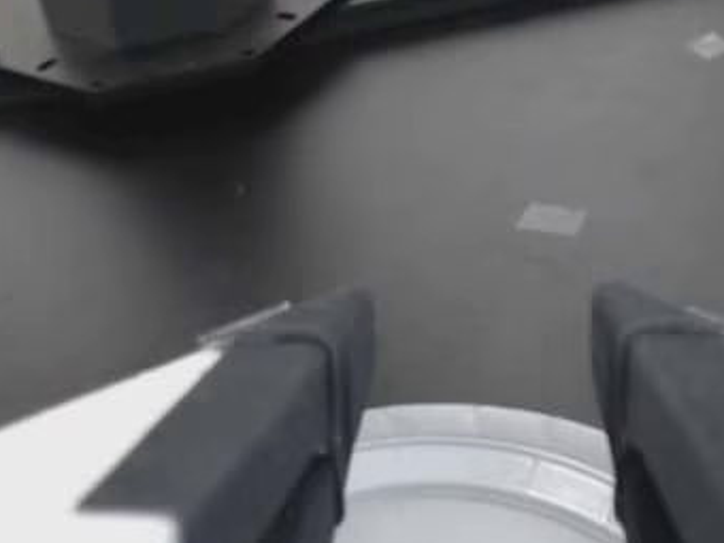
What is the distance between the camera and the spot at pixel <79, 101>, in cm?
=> Approx. 71.4cm
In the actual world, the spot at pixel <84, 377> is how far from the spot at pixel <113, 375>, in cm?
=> Approx. 1.2cm
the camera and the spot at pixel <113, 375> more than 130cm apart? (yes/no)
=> No
